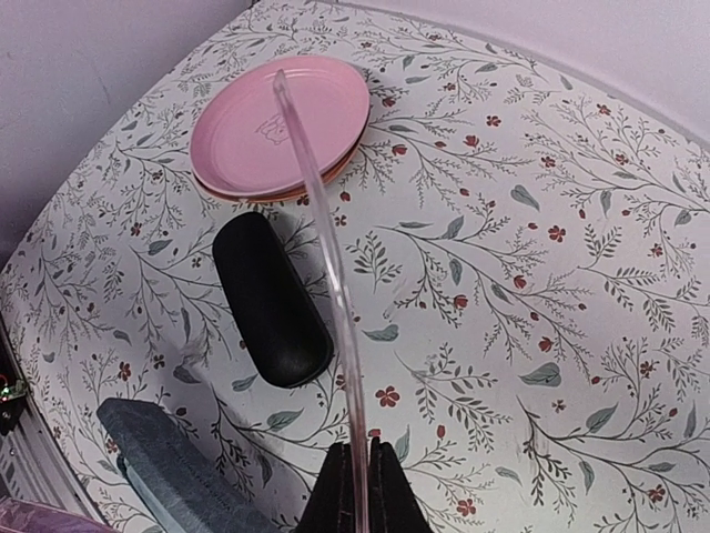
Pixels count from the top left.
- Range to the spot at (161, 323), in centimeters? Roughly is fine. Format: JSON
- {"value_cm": 33}
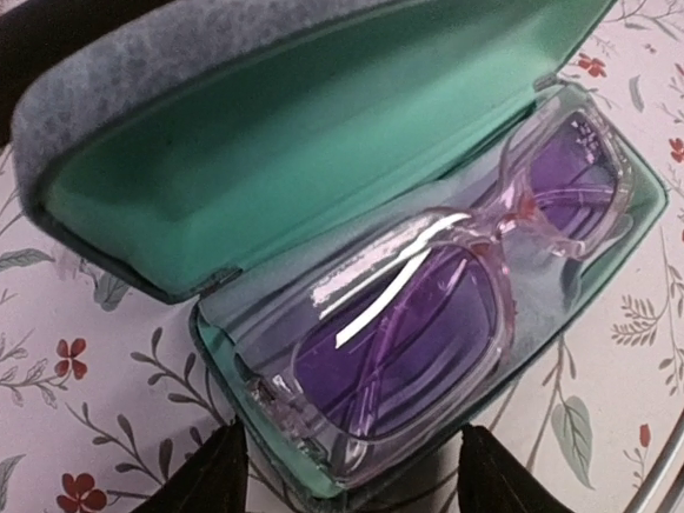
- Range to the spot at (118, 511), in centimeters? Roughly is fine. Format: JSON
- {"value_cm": 9}
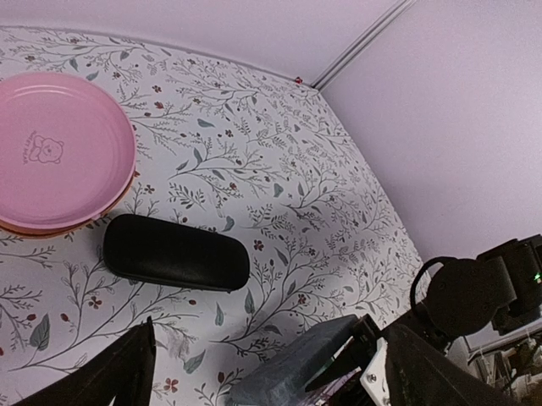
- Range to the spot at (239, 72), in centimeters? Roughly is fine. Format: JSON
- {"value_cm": 62}
